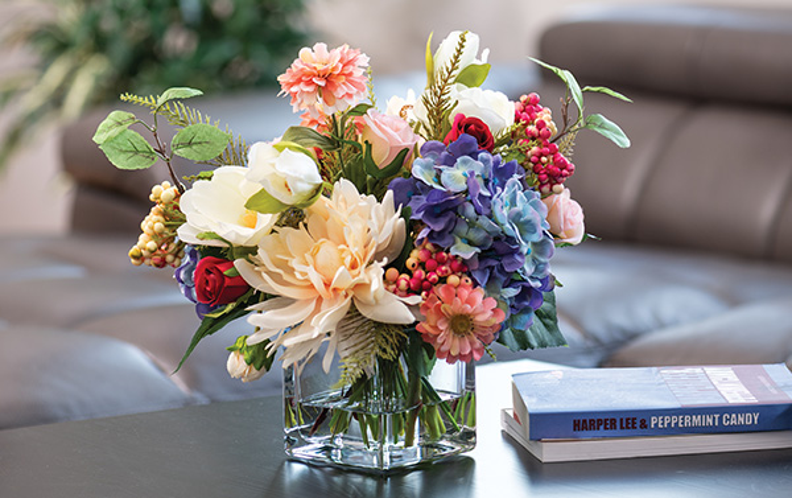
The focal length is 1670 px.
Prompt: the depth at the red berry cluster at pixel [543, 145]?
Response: 1.36 metres.

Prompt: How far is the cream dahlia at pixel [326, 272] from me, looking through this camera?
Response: 1.32 metres from the camera.

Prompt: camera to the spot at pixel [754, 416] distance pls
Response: 1.47 metres or so.

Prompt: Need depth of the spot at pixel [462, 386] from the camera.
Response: 1.42 metres, roughly.

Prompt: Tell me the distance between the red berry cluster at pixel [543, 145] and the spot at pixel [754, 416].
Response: Somewhere around 0.32 metres.

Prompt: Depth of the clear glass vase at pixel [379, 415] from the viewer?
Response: The depth is 1.39 metres.

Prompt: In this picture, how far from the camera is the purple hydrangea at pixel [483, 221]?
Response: Estimated at 1.30 metres.

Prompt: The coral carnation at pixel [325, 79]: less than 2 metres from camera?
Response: yes

